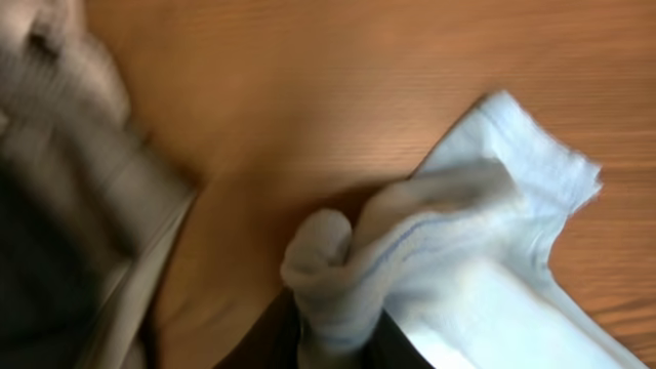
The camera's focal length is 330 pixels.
the black garment seen at column 48, row 282 forward separation from the fingertips along the gripper's axis ... 2.8 centimetres.
the black garment seen at column 48, row 282 horizontal offset from tool tip ... Left by 10.8 centimetres.
